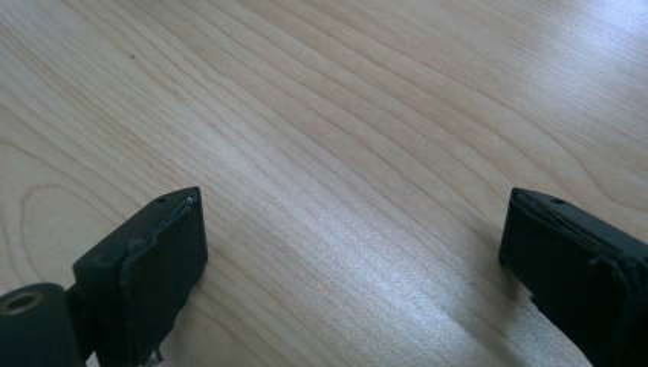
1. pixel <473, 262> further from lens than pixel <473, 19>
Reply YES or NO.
NO
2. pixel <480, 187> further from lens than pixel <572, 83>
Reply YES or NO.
NO
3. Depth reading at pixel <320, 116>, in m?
0.124
